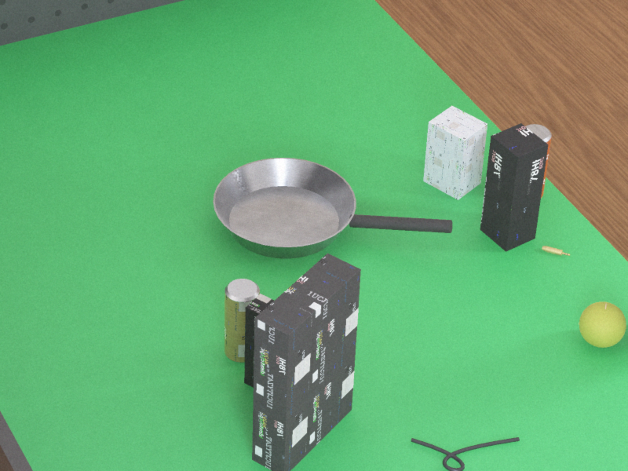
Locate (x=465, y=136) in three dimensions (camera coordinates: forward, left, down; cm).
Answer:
(324.0, -25.6, -16.7)

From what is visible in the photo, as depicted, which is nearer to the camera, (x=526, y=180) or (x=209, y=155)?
(x=526, y=180)

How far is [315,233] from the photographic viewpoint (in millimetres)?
3226

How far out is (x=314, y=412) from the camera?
2.798 m

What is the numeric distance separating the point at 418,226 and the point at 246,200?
31.8cm

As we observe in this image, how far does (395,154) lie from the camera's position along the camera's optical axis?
11.184ft

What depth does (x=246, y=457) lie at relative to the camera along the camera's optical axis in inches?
111.42

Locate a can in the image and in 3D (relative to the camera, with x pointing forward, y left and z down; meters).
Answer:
(236, 316), at (2.919, 0.117, 0.123)

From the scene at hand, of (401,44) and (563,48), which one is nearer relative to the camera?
(401,44)

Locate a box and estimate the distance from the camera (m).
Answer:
(513, 187), 3.124 m

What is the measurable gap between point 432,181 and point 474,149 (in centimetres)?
10.6

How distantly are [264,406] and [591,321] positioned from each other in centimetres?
57.9

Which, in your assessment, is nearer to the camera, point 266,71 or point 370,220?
point 370,220

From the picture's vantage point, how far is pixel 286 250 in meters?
3.147

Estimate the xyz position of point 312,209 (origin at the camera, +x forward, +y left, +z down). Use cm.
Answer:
(327.4, 0.2, -4.3)

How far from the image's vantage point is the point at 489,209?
320.7 centimetres

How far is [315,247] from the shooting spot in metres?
3.165

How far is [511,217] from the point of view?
3.166 meters

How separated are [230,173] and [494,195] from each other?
1.492 ft
